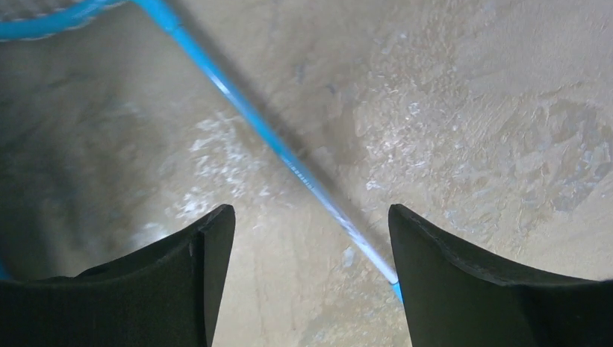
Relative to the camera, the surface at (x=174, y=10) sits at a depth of 15.1 cm.
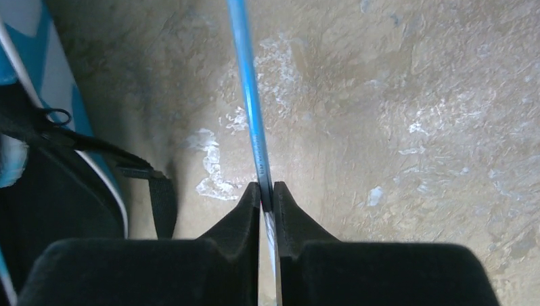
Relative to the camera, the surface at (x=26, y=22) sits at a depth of 15.6 cm.
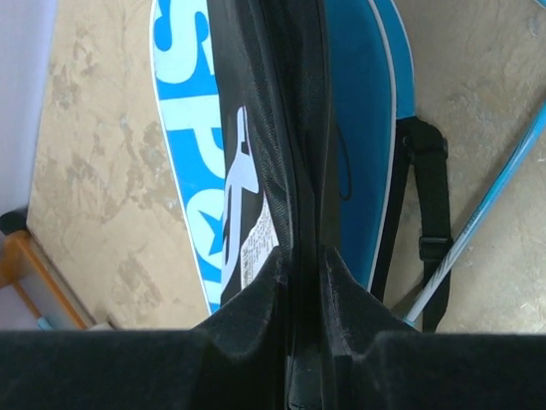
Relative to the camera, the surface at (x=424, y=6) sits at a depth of 24.5 cm.
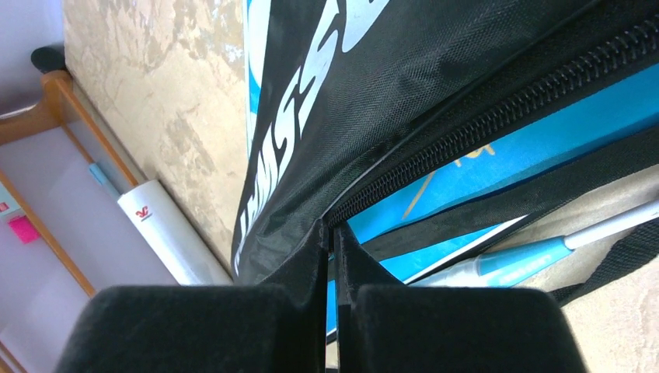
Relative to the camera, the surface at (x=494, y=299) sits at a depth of 3.4 cm.
